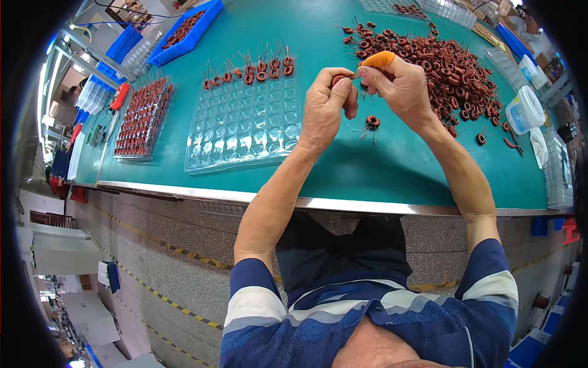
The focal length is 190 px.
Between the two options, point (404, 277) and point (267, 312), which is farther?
point (404, 277)

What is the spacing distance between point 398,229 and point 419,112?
0.37 meters

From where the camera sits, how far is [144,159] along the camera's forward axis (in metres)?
0.41

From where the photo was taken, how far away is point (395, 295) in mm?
239

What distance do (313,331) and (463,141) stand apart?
0.48 meters

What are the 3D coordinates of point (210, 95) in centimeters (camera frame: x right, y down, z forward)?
(-24.4, -25.3, 41.9)

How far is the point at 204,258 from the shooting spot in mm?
1097

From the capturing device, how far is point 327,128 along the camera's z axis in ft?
0.79

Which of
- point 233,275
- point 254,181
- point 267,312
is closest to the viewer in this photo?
point 267,312

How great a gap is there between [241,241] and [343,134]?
27.9cm

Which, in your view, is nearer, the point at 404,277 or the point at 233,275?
the point at 233,275

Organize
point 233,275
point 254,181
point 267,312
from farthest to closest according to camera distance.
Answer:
point 254,181 → point 233,275 → point 267,312

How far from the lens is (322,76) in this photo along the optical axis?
0.736 feet

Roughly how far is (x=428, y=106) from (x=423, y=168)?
17.1 cm

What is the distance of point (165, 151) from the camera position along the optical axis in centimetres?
42.5

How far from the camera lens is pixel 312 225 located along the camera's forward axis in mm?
535

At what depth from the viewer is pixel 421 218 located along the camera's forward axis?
0.95 meters

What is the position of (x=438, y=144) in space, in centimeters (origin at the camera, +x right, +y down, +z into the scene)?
(20.0, -6.6, 21.7)

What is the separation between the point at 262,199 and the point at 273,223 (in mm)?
42

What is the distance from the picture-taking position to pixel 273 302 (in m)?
0.23

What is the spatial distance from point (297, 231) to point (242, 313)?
1.107ft

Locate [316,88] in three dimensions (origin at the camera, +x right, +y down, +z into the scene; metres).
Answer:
(0.020, -0.135, 0.226)
